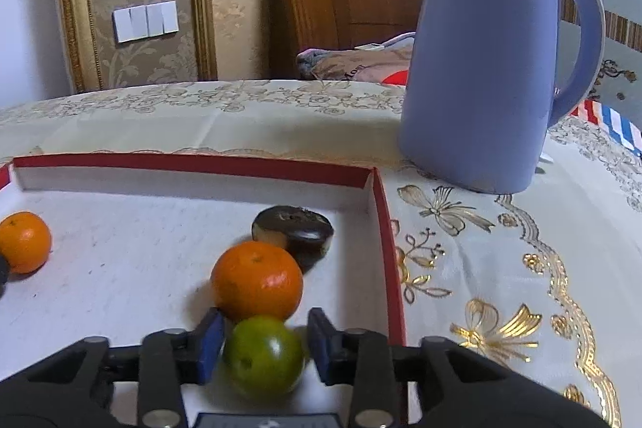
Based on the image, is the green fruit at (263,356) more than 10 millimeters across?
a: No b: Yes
b
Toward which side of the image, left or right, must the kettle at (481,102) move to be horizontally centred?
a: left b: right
a
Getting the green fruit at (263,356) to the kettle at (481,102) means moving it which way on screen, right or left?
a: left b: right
b
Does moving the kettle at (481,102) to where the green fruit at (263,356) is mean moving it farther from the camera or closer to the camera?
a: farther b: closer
b
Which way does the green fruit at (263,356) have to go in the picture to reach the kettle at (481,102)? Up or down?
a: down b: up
b
